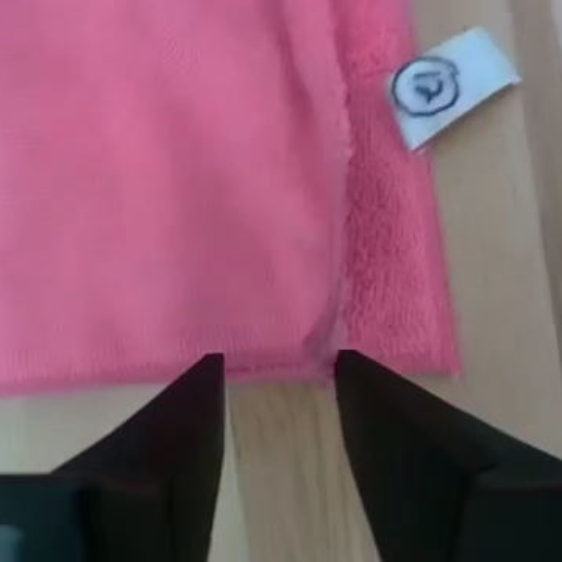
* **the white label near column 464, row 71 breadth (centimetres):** 1.9
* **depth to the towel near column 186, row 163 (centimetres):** 15.0
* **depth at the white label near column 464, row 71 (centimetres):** 13.3
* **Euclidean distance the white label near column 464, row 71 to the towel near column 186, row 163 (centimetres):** 8.0
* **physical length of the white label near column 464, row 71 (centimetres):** 3.1
